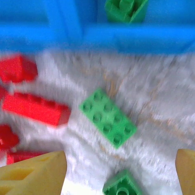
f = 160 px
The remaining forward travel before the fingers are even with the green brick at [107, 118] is 8 cm.
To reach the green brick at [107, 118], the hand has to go left.
